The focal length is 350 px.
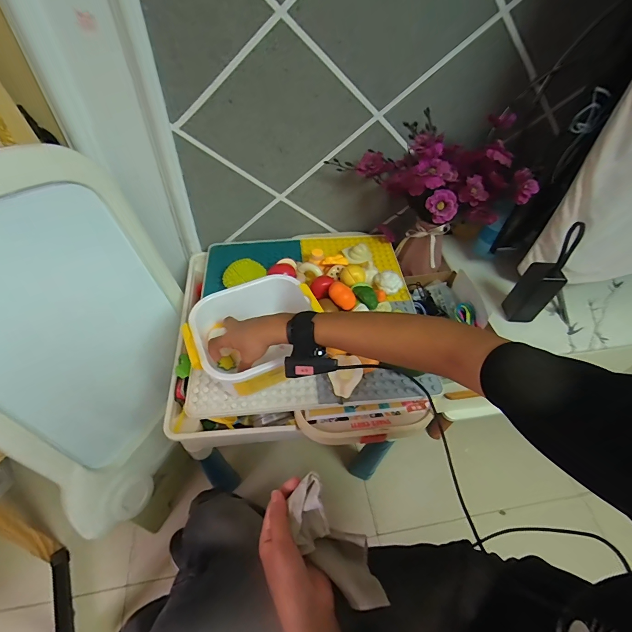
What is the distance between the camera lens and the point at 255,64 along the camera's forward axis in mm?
568

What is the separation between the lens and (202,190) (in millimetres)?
717

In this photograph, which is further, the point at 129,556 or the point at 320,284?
the point at 129,556

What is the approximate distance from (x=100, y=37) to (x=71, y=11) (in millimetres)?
38

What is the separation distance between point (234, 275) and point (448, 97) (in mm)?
513

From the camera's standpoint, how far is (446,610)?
37.1 centimetres

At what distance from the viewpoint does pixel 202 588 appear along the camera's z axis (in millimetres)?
362

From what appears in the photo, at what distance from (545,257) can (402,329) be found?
505mm

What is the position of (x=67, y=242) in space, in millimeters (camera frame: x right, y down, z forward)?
(-418, -123, 584)

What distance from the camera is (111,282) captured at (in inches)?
25.95

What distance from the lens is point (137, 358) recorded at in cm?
73.4

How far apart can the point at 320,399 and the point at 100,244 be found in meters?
0.481

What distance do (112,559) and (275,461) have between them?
42.6cm

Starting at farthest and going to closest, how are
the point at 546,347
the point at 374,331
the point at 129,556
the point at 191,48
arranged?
1. the point at 129,556
2. the point at 546,347
3. the point at 191,48
4. the point at 374,331

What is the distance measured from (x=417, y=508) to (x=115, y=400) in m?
0.762

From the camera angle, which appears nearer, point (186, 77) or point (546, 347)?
point (186, 77)

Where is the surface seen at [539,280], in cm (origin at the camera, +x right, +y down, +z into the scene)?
(41.4, -6.6, 64.2)

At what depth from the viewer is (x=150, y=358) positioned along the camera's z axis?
2.488 feet

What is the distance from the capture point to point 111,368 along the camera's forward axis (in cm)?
69.0

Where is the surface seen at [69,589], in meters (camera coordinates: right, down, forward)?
(-0.540, 0.599, 0.761)

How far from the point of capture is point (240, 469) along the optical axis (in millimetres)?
916

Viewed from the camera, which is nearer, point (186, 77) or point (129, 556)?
point (186, 77)

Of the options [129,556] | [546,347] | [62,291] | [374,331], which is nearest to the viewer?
[374,331]
